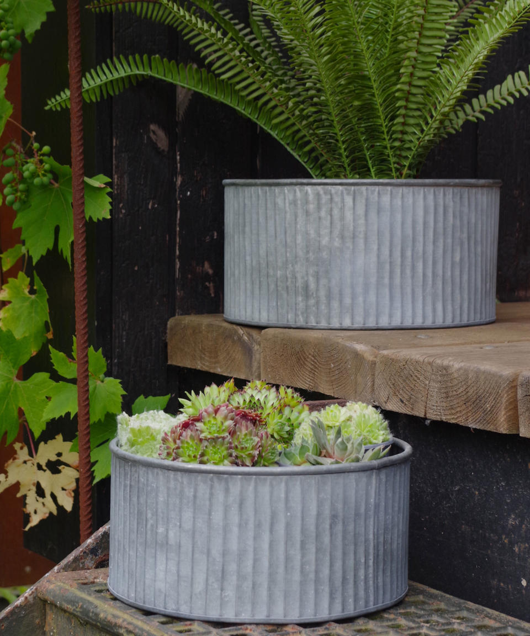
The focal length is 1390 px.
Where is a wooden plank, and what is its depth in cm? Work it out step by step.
Pixel: (318, 362)
Edges: (261, 348), (372, 376)
Span in the image = √((372 - 261)² + (376 - 348)²) = 114 px
True span ≈ 13.2 cm
Depth = focal length · true span / span in the image = 1390 · 13.2 / 114 = 160.9 cm
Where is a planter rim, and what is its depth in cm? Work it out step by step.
Pixel: (268, 471)
Edges: (112, 452), (410, 455)
Span in the image = √((410 - 112)² + (455 - 452)²) = 298 px
True span ≈ 26.5 cm
Depth = focal length · true span / span in the image = 1390 · 26.5 / 298 = 123.6 cm
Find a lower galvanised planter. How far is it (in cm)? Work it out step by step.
Pixel: (259, 539)
Edges: (111, 539), (406, 539)
Span in the image = 406 - 111 = 295 px
True span ≈ 26.3 cm
Depth = focal length · true span / span in the image = 1390 · 26.3 / 295 = 123.9 cm
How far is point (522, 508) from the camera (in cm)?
138.9
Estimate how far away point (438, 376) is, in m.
1.419
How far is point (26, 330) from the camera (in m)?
1.826
